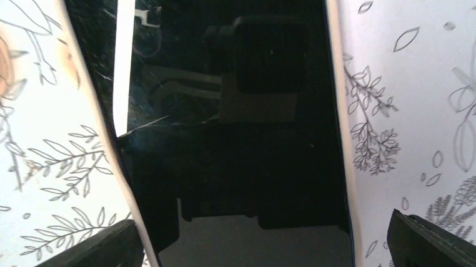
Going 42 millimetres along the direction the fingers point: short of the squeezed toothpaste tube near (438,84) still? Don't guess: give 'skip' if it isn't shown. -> skip
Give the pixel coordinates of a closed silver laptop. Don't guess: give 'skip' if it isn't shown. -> skip
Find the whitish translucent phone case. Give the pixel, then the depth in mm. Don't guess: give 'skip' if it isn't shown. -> (340,121), 96 millimetres
